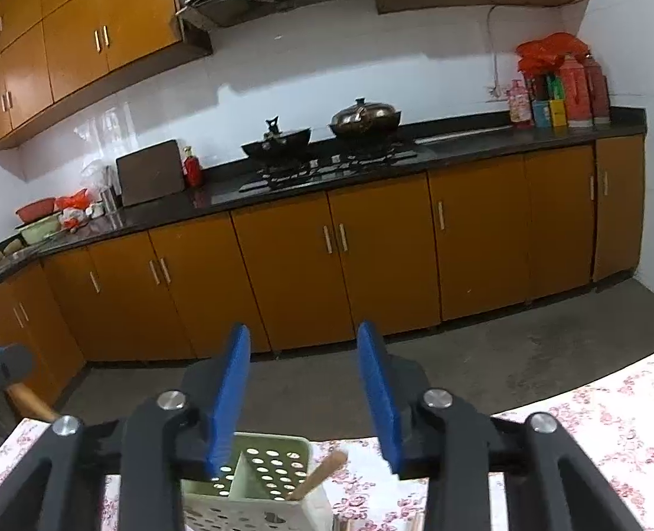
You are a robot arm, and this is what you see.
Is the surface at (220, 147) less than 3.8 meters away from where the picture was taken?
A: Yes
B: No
A
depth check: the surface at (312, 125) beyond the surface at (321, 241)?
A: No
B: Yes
B
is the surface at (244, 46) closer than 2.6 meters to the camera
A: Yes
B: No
A
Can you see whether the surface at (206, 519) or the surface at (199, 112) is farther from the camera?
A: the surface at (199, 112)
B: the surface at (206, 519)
A
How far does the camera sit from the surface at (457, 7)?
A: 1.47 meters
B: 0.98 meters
A
